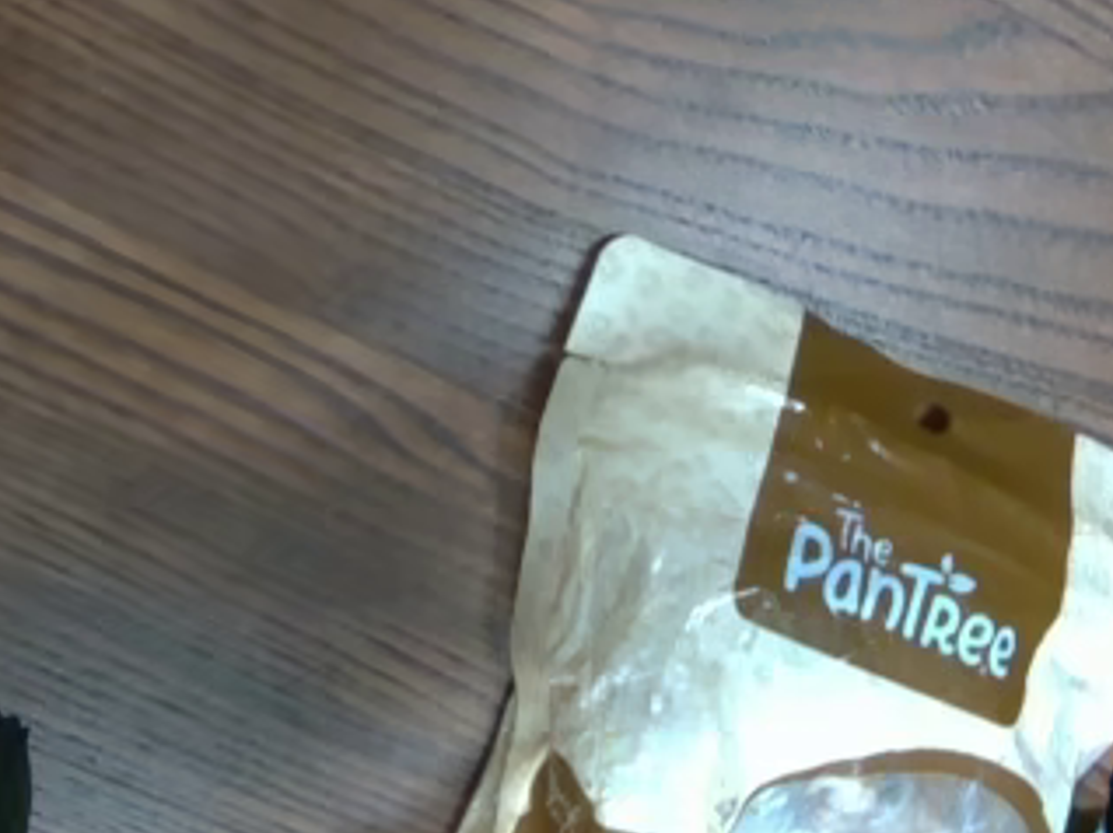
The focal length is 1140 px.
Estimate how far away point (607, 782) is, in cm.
20.8
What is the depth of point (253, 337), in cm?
23.1
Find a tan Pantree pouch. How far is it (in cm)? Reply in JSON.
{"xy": [834, 638], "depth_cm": 21.3}
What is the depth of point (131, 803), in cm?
23.7
